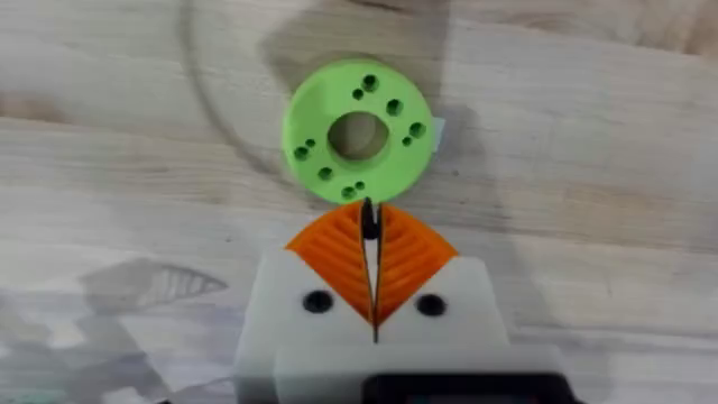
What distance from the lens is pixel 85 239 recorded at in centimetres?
28.8

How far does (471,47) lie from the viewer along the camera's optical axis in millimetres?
239

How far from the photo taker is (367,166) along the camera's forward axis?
0.256 meters

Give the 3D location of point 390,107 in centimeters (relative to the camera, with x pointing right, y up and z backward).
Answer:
(1.5, 5.2, -23.8)

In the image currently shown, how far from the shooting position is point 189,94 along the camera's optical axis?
24.3 centimetres

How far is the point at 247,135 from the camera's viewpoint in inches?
10.15

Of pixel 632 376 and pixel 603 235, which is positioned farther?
pixel 632 376

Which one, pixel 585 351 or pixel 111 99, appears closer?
pixel 111 99

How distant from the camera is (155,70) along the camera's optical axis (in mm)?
235

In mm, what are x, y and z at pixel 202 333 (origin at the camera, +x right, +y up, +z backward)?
(-133, -114, -338)

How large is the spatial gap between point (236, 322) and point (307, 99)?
0.665 ft

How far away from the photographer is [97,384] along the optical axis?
360 mm

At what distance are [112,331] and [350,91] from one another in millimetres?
278

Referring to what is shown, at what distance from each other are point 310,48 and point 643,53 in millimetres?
199

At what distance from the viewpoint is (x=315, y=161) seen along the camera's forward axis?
24.7 centimetres

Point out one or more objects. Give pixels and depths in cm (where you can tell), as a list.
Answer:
- lime-green holed plastic disc [359,132]: 25.8 cm
- screw [368,217]

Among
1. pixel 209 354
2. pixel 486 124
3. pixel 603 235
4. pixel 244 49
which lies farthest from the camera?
pixel 209 354

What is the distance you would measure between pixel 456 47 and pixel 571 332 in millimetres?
272
